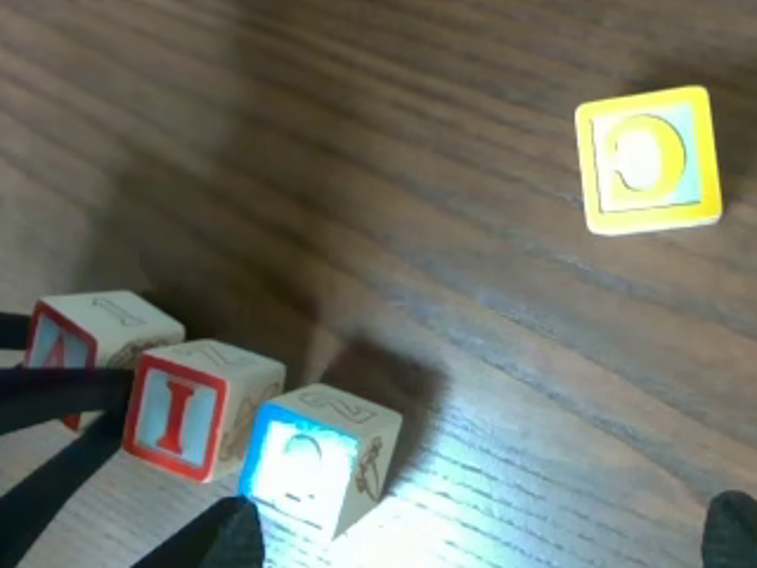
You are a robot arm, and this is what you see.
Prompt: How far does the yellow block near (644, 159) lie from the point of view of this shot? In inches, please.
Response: 6.7in

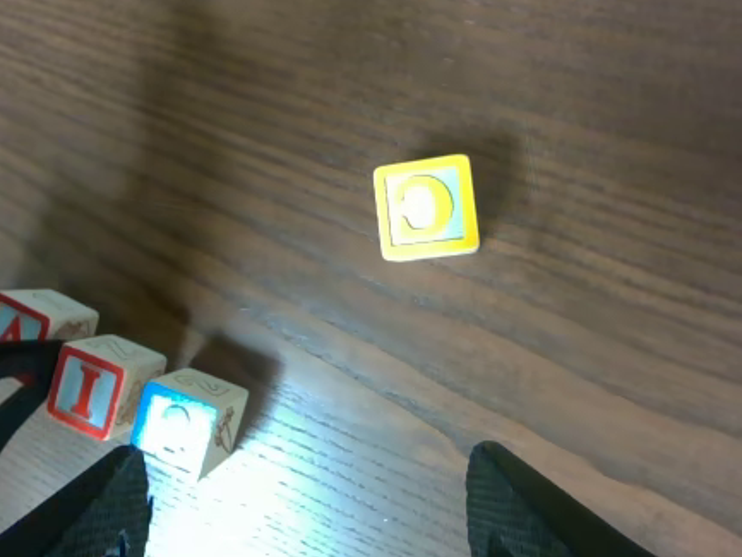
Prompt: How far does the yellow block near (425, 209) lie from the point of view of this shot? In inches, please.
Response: 6.8in

